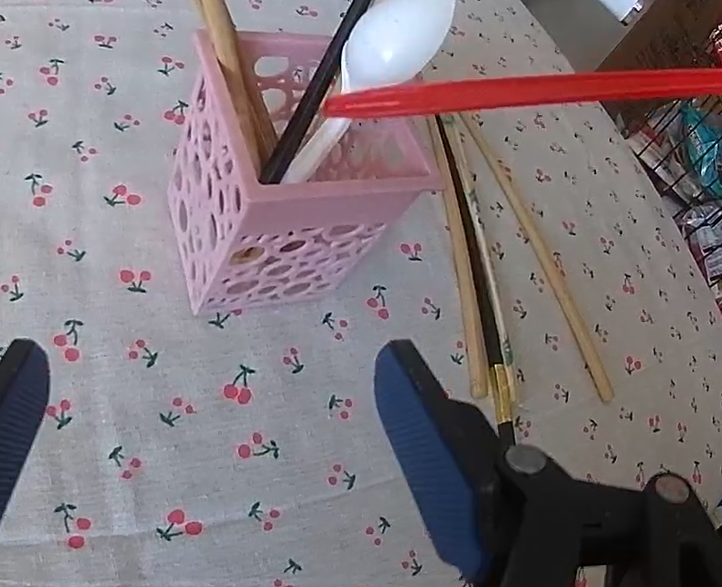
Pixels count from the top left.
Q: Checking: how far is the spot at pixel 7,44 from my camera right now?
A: approximately 24.2 centimetres
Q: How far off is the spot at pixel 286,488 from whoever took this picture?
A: approximately 22.5 centimetres
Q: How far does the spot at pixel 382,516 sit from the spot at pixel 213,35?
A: approximately 20.9 centimetres
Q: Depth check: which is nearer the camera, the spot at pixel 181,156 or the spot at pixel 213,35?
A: the spot at pixel 213,35
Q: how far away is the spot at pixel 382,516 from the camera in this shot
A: approximately 23.9 centimetres
